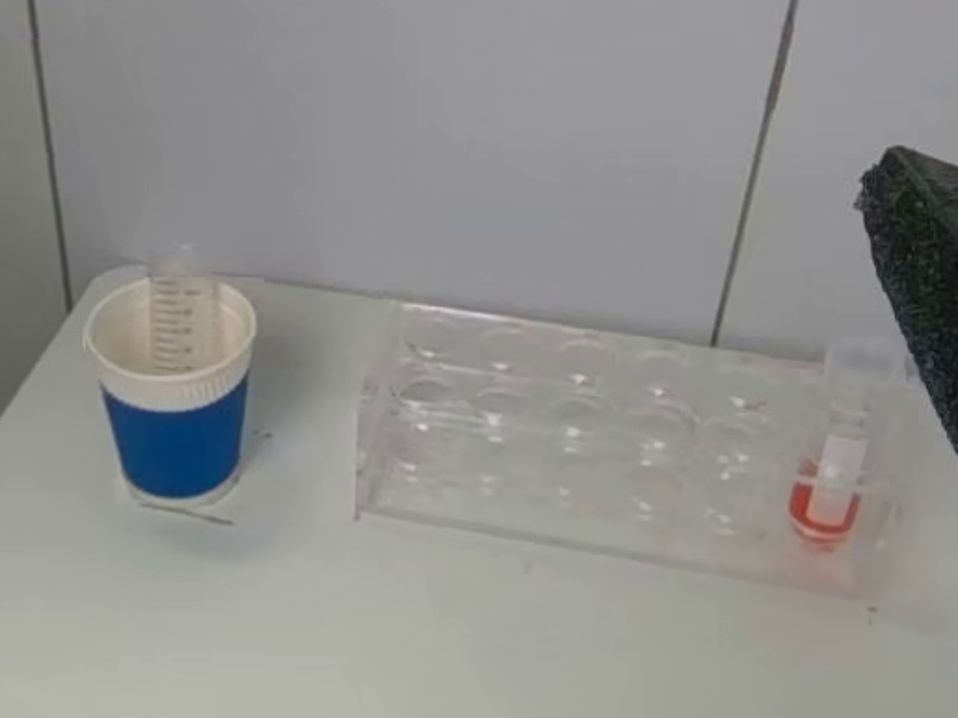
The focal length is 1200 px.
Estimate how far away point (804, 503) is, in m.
0.539
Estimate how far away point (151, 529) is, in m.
0.589
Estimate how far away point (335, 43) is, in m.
0.659
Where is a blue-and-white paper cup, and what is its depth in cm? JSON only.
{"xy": [179, 412], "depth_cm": 55.3}
